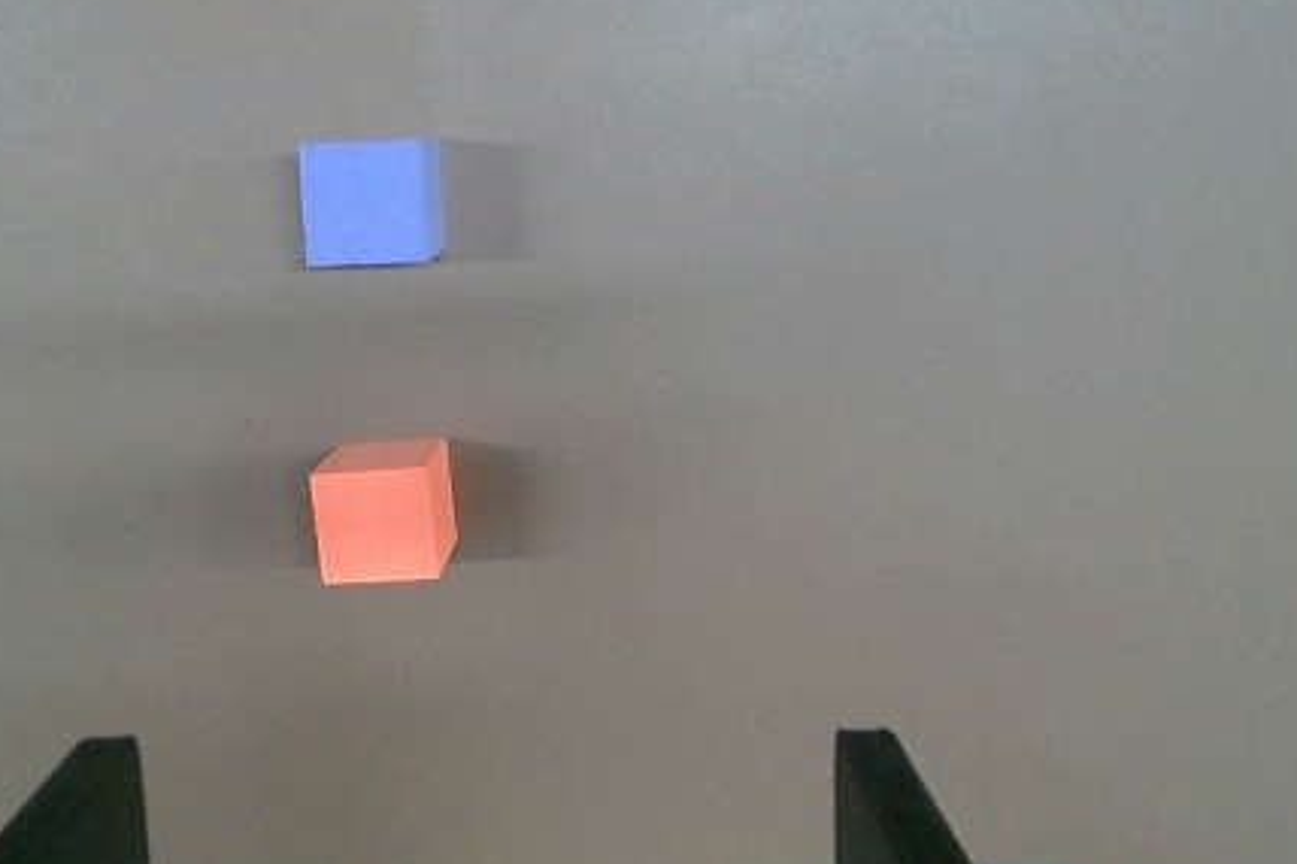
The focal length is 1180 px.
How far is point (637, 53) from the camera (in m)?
0.611
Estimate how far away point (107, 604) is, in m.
0.690
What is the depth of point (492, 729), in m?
0.689
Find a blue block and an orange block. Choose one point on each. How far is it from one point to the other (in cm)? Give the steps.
Blue block: at (374, 201), depth ≈ 57.4 cm
Orange block: at (383, 495), depth ≈ 60.5 cm
Difference in the image plane ≈ 14.8 cm
Depth difference = 60.5 − 57.4 = 3.1 cm
Straight-line distance = √(difference in the image plane² + depth difference²) = √(14.8² + 3.1²) = 15.1 cm
